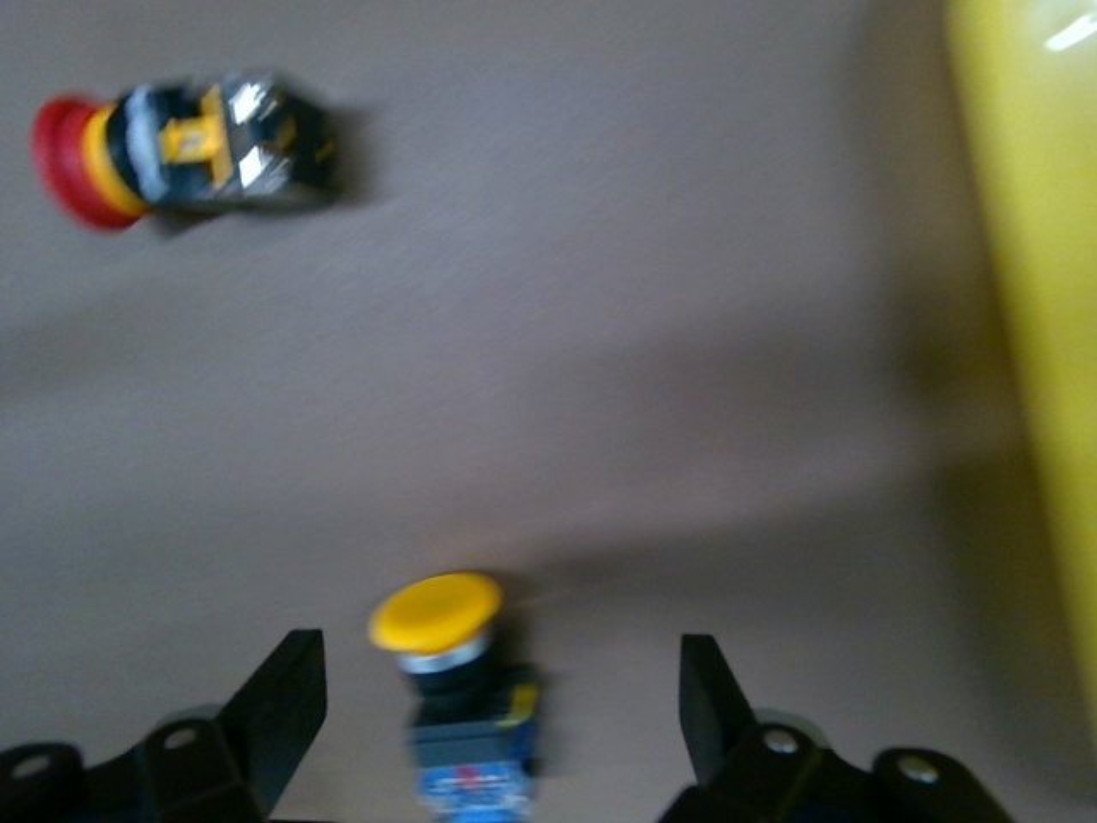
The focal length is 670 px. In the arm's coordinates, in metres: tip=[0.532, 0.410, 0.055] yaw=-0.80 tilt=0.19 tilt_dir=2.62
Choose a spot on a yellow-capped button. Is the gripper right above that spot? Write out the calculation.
Yellow-capped button: at (439, 612)
Spot straight below the gripper: (551, 561)
Offset right in the picture ≈ -0.032 m
Offset up in the picture ≈ -0.010 m
Picture right, in the arm's axes = (cos(yaw), sin(yaw)) = (cos(-0.80), sin(-0.80)) = (0.697, -0.717)
Picture up, in the arm's axes = (-sin(yaw), cos(yaw)) = (0.717, 0.697)
Move = offset right * picture right + offset up * picture up = -0.032 * (0.697, -0.717) + (-0.010) * (0.717, 0.697) = (-0.029, 0.016) m
Goal = tip + move = (0.532, 0.410) + (-0.029, 0.016) = (0.503, 0.426) m
Distance to move = sqrt((-0.029)^2 + 0.016^2) = 0.033 m
Lined up (within 0.02 m)? 0.033 >= 0.02, so no
